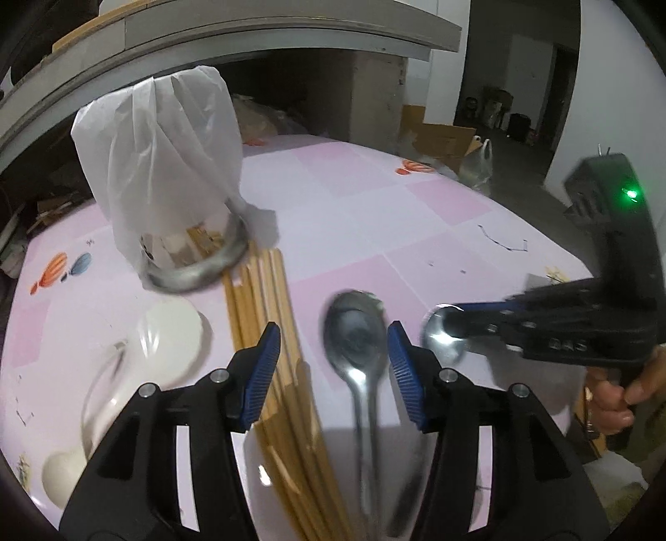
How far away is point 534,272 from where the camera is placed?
0.221 meters

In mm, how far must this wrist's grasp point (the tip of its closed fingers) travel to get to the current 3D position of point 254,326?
71

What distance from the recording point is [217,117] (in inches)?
5.55

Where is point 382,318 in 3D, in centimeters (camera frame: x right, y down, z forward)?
(3.6, 4.1, 18.8)

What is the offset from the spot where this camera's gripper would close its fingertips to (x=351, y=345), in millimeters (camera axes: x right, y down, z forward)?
(12, 19, 35)

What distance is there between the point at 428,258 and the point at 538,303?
0.117m

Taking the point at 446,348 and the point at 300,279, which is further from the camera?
the point at 300,279

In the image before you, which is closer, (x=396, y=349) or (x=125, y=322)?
(x=396, y=349)

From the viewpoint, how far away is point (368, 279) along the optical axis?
8.50 inches

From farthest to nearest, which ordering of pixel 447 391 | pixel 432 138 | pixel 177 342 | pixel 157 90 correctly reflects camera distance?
pixel 432 138
pixel 177 342
pixel 157 90
pixel 447 391

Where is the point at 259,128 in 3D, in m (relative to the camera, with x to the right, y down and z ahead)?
(-0.148, -0.268, 0.438)

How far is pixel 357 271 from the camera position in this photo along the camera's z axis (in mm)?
221

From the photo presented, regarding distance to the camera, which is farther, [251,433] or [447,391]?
[251,433]

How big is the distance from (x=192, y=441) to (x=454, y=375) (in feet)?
0.272

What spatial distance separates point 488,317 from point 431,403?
0.330 ft

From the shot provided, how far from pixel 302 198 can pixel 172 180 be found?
180mm

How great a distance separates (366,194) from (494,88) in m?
4.729

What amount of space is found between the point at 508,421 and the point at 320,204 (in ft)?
0.895

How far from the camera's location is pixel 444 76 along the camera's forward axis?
986mm

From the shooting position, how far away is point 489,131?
3090 mm

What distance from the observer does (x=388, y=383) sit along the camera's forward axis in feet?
0.500

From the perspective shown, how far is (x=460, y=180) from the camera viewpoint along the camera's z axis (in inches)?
47.02

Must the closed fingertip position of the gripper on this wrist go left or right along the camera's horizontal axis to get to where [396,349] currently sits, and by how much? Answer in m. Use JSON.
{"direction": "right", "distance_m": 0.027}

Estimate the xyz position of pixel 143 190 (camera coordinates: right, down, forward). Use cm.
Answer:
(-12.0, -4.7, 12.3)

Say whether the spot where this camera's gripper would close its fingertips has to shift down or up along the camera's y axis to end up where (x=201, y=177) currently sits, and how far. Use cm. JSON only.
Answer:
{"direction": "up", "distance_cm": 9.3}

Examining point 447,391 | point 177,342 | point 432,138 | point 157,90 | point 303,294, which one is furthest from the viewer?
point 432,138

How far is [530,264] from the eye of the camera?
9.08 inches
